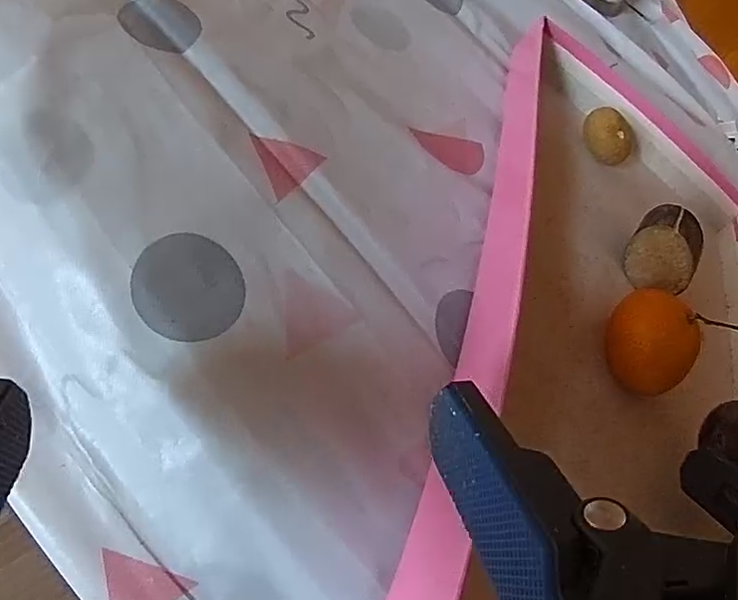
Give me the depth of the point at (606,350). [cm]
about 21.7 centimetres
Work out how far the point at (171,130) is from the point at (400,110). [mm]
about 94 millimetres
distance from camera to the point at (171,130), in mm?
about 163 millimetres
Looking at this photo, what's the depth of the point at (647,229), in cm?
about 23.8 centimetres
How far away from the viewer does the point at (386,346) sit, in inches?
about 6.8 inches
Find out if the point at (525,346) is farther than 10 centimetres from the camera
yes
